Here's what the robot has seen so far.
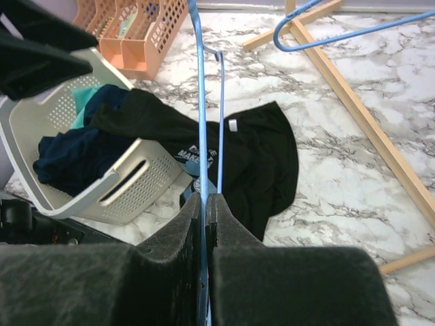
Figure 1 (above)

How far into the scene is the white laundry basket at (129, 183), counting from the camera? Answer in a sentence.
Seen from the camera, the white laundry basket at (129, 183) lies at a depth of 49.2 centimetres.
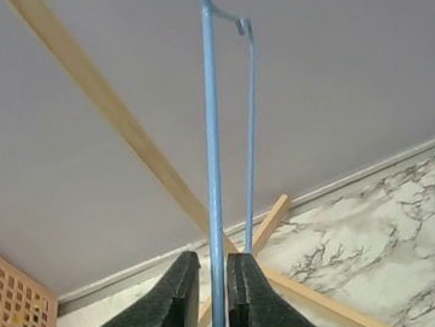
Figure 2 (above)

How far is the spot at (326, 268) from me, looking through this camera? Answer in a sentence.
Along the camera's viewing axis, the spot at (326, 268) is 65.8 centimetres out.
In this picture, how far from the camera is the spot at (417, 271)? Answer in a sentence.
From the viewpoint of this photo, the spot at (417, 271) is 59.9 centimetres away.
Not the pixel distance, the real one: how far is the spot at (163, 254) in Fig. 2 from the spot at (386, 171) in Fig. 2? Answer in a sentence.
The distance from the spot at (163, 254) in Fig. 2 to the spot at (386, 171) in Fig. 2 is 39.3 centimetres.
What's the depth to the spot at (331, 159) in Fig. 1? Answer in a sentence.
The spot at (331, 159) in Fig. 1 is at a depth of 54.4 centimetres.
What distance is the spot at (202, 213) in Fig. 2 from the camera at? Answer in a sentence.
The distance from the camera to the spot at (202, 213) in Fig. 2 is 61.5 centimetres.
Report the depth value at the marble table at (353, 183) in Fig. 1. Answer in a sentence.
The marble table at (353, 183) in Fig. 1 is at a depth of 51.5 centimetres.
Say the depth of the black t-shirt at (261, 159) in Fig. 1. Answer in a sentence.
From where the picture was taken, the black t-shirt at (261, 159) in Fig. 1 is about 55.5 centimetres away.
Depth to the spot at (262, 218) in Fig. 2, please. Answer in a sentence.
The scene depth at the spot at (262, 218) in Fig. 2 is 76.7 centimetres.
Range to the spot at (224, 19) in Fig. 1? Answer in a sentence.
The spot at (224, 19) in Fig. 1 has a depth from the camera of 79.1 centimetres.
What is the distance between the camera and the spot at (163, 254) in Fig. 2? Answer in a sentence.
The estimated depth of the spot at (163, 254) in Fig. 2 from the camera is 81.4 centimetres.
